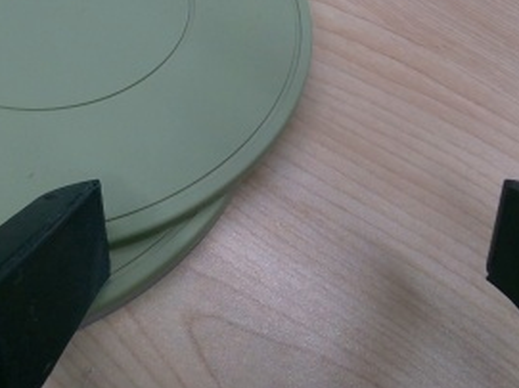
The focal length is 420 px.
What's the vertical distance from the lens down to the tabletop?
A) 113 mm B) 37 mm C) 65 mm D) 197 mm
A
